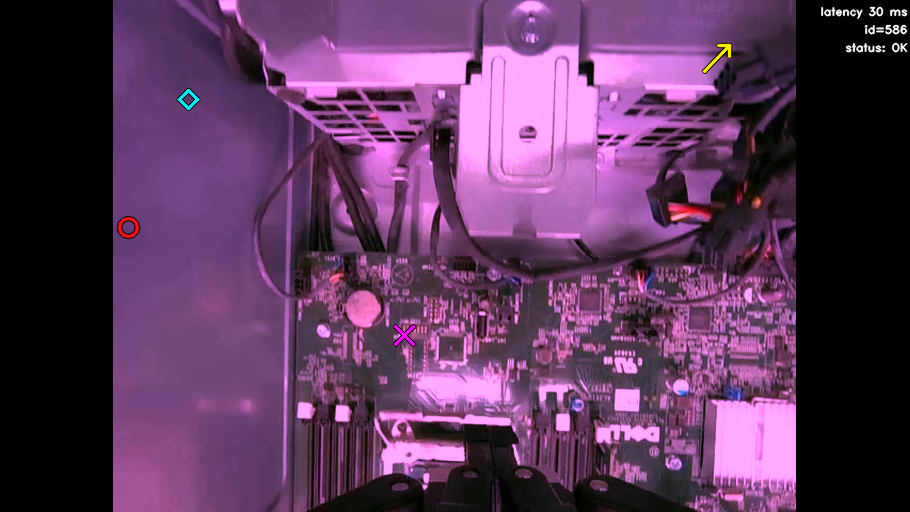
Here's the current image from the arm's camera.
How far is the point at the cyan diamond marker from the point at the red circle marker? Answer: 2.1 in
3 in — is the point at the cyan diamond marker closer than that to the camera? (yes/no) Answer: no
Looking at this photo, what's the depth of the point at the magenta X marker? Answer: 9.2 in
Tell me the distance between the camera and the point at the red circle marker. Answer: 5.0 in
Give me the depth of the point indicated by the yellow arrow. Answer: 5.5 in
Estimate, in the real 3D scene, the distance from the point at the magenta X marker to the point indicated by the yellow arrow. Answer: 7.5 in
